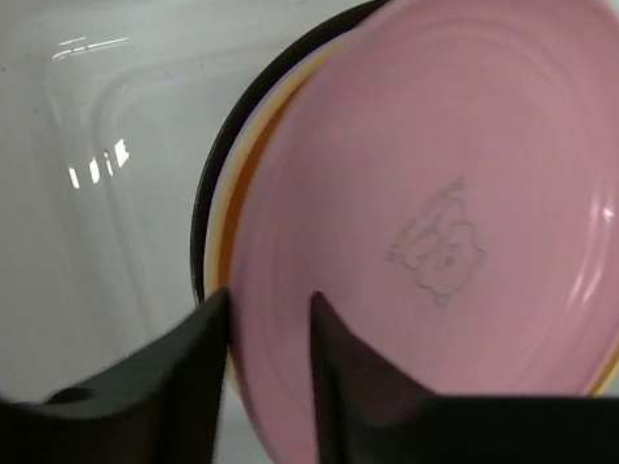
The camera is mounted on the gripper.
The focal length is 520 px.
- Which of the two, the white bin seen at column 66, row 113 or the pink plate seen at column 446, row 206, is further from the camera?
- The white bin
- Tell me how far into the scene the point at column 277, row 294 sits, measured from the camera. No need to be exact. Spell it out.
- Fifteen centimetres
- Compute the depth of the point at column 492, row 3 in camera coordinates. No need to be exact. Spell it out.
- Fifteen centimetres
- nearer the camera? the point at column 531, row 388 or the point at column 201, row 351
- The point at column 201, row 351
